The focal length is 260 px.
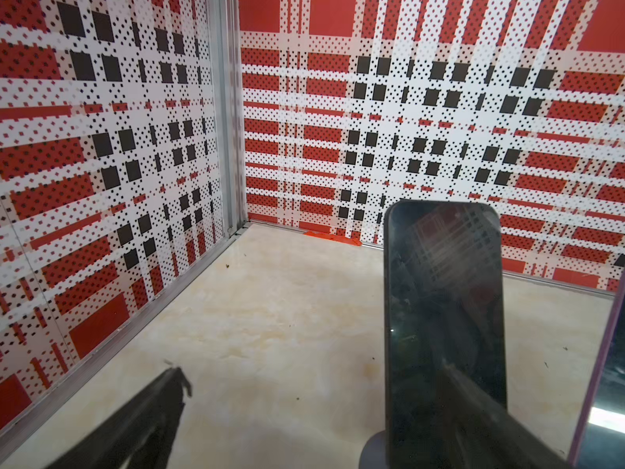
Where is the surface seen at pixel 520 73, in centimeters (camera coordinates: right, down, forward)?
(29.2, -21.2, 37.5)

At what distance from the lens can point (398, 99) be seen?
0.423 metres

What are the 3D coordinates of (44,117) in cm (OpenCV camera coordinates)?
(-23.5, -9.5, 22.9)

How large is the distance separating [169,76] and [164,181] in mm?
129

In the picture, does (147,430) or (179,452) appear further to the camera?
(179,452)

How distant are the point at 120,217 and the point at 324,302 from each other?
27.1 cm

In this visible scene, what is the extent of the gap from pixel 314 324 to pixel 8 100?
330 mm

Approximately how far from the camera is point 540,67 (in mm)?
367

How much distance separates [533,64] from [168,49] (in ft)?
1.617

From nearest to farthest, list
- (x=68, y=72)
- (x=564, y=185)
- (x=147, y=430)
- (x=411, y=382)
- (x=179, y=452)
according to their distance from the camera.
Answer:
(x=147, y=430) → (x=411, y=382) → (x=179, y=452) → (x=68, y=72) → (x=564, y=185)

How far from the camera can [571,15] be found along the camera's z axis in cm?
33.7

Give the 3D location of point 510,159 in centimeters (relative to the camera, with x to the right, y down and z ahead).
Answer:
(31.5, -11.2, 42.6)

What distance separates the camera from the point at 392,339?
14.8cm

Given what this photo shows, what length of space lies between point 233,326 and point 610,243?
1.992 feet

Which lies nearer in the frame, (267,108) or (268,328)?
(268,328)

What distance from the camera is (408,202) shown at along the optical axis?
0.506 ft

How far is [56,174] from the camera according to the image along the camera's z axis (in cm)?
24.6

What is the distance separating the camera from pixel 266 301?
34.4 centimetres

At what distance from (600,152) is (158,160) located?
0.635 m

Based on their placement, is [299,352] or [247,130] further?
[247,130]

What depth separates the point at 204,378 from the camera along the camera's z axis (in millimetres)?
250

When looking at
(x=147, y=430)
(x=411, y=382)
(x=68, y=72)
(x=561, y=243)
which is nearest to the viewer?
(x=147, y=430)

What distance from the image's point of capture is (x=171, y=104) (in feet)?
1.191
